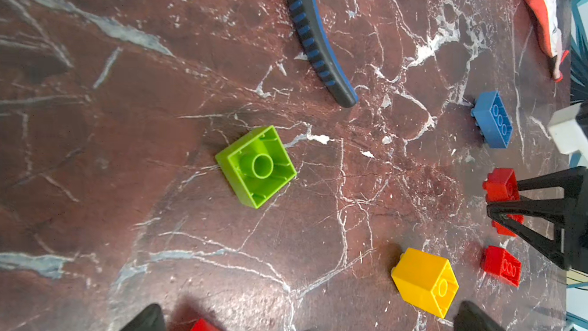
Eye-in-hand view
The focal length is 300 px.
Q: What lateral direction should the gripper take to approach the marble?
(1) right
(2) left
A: (2)
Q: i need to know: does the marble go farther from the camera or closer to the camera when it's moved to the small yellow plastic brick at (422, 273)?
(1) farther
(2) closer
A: (1)
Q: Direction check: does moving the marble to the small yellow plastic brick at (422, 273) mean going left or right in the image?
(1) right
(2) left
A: (1)
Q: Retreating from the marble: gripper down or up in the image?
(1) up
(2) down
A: (2)
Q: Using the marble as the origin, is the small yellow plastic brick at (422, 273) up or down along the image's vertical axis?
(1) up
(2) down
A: (2)
